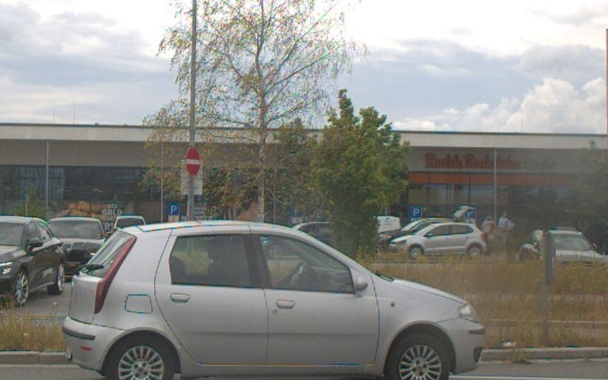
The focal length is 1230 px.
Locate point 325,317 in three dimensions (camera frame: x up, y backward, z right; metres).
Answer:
(-1.04, -10.63, 0.18)

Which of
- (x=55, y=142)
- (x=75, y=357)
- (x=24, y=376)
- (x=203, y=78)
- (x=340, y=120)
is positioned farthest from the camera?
(x=55, y=142)

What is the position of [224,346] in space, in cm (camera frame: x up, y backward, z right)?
(-126, -1035, -67)

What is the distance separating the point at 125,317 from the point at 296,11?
18.7 meters

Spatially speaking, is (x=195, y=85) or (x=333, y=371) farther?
(x=195, y=85)

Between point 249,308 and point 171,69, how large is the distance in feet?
58.7

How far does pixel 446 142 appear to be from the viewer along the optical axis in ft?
234

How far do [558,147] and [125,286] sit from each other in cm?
6470

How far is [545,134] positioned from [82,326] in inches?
2545

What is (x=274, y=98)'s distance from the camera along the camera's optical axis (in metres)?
28.2

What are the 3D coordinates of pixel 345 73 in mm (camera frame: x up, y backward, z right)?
(2558, -28611, 938)

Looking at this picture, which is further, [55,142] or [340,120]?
[55,142]

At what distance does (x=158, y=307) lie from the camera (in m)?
10.2

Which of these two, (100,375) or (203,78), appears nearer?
(100,375)

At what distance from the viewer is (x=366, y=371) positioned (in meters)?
10.7

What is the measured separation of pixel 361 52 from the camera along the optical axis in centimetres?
2816

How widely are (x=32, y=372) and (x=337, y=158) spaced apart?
22117mm

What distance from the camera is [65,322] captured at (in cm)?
1005

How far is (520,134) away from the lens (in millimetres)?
72309

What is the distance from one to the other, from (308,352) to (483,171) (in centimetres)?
6691

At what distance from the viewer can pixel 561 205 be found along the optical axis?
77.6 meters

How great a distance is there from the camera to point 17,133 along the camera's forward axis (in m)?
66.6

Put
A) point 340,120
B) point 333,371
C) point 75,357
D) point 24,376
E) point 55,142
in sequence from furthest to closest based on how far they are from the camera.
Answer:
point 55,142
point 340,120
point 24,376
point 333,371
point 75,357
